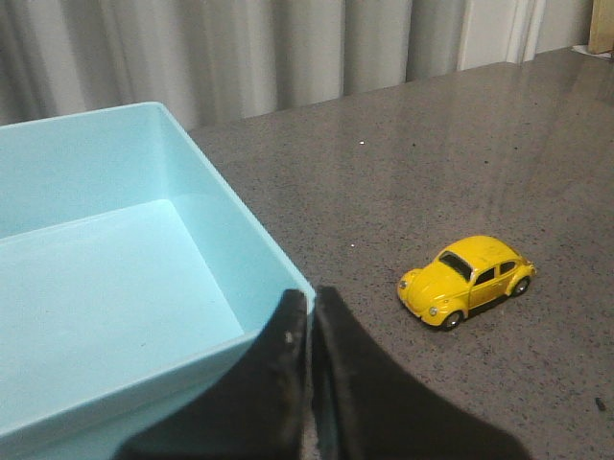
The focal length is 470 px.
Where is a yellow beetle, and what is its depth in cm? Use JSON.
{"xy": [478, 270], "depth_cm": 32.6}
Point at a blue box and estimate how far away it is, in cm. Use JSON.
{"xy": [141, 277], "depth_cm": 36.7}
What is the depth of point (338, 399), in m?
0.067
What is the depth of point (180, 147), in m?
0.360
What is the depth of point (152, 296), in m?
0.351
